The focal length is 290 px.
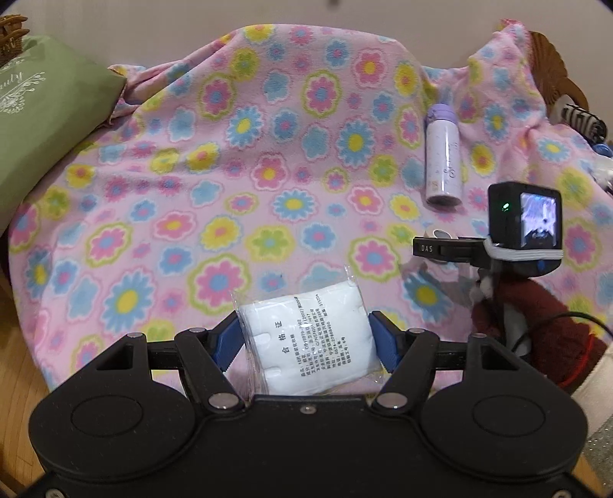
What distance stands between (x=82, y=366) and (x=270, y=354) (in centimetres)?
24.4

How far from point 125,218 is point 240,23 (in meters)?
0.39

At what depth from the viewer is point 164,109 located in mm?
413

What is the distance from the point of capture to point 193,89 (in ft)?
1.31

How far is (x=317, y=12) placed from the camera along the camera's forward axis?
0.37 meters

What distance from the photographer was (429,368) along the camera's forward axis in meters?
0.07

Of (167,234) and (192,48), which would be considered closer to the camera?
(167,234)

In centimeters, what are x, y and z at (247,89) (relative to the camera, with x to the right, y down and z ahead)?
(-10.4, -26.6, 41.5)

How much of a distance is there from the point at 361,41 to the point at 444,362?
487 millimetres

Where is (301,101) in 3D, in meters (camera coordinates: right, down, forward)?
(-0.013, -0.241, 0.422)

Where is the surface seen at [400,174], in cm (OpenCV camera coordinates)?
(15.7, -12.9, 46.1)

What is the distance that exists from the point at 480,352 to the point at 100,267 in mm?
367

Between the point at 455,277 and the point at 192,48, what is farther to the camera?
the point at 192,48

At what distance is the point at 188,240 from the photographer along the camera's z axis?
1.099 feet

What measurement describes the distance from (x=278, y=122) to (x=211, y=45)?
19.9cm

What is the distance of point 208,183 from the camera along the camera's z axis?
419 mm

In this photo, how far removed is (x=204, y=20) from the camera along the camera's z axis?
370 millimetres

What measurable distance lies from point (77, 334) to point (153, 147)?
32.5cm

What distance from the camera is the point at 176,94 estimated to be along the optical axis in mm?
399

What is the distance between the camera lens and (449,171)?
16.23 inches

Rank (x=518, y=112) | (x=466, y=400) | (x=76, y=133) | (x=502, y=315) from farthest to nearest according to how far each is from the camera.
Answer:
1. (x=518, y=112)
2. (x=76, y=133)
3. (x=502, y=315)
4. (x=466, y=400)

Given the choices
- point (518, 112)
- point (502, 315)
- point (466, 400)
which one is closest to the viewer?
point (466, 400)
